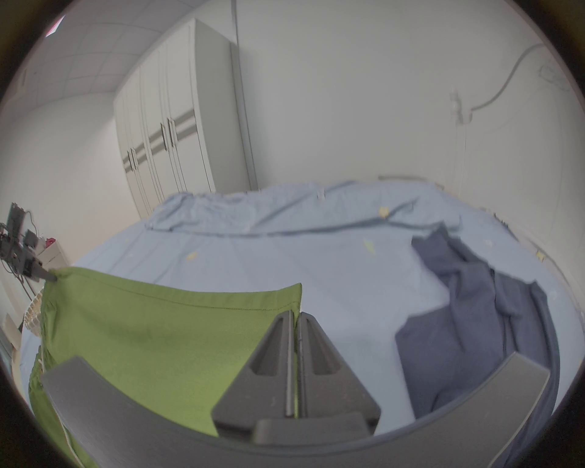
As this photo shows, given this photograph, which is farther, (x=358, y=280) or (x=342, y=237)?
(x=342, y=237)

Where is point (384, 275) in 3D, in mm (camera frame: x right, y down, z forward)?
(161, 72, 244)

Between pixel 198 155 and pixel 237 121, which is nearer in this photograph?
pixel 198 155

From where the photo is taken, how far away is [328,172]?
128.8cm

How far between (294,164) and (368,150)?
640 millimetres

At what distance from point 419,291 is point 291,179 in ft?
4.470

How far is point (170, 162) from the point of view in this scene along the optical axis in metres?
1.054

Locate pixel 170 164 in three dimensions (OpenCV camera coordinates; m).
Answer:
(-1.029, -0.586, 1.069)

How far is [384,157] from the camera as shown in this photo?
3.607 ft

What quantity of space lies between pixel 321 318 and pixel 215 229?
42.9cm

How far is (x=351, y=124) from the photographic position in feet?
3.453

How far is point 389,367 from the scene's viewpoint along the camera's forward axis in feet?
0.400

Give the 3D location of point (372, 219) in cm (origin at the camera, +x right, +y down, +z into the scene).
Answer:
(21.8, -3.9, 40.0)

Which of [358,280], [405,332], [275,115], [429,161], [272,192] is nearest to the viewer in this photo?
[405,332]

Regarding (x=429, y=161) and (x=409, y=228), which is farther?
(x=429, y=161)

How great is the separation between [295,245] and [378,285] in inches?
7.77

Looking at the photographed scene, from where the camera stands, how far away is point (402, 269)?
9.82 inches

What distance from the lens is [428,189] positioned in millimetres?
437

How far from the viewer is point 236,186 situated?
1.294 meters

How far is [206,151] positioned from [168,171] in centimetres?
50.2

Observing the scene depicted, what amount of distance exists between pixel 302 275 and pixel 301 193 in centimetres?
32.8

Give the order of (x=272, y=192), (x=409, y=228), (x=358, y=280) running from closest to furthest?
(x=358, y=280)
(x=409, y=228)
(x=272, y=192)

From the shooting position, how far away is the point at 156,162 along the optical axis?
3.586 feet
